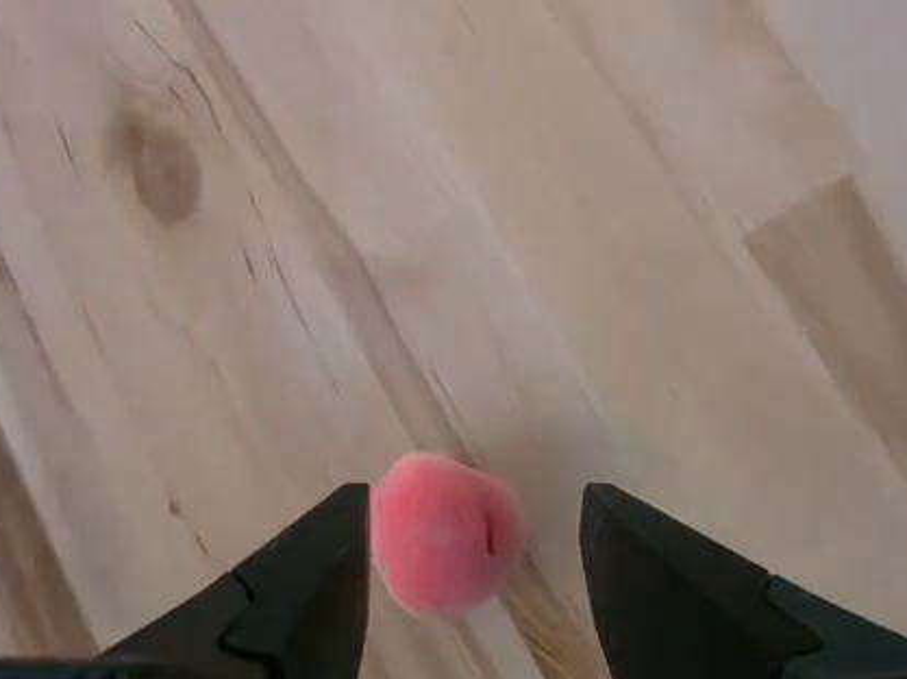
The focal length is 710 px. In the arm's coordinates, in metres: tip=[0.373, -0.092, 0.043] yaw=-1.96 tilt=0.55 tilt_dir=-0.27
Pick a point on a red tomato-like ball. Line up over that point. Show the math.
Red tomato-like ball: at (446, 521)
Going straight down, the gripper lands at: (488, 525)
Error right in the image: about -0.008 m
Error up in the image: about 0.001 m
Image right, in the arm's axes = (cos(yaw), sin(yaw)) = (cos(-1.96), sin(-1.96)) = (-0.379, -0.925)
Image up, in the arm's axes = (-sin(yaw), cos(yaw)) = (0.925, -0.379)
Move = error right * image right + error up * image up = -0.008 * (-0.379, -0.925) + 0.001 * (0.925, -0.379) = (0.004, 0.007) m
Goal = tip + move = (0.373, -0.092) + (0.004, 0.007) = (0.377, -0.085) m
Distance to move = sqrt(0.004^2 + 0.007^2) = 0.008 m
Already lined up (within 0.02 m)? 0.008 < 0.02, so yes
